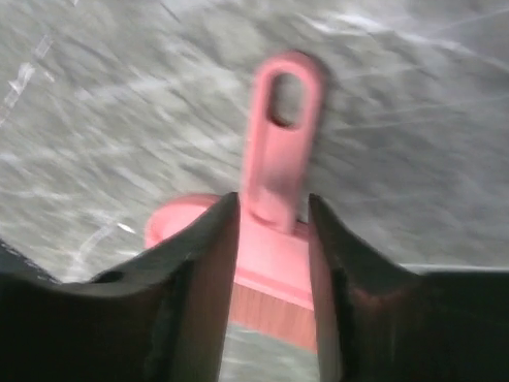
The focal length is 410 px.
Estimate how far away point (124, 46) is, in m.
0.146
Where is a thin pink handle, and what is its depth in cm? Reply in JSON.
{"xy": [277, 155], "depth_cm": 15.1}
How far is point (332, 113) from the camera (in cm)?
13.7
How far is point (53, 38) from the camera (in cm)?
15.4
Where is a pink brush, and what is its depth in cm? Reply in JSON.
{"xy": [273, 303], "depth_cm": 22.0}
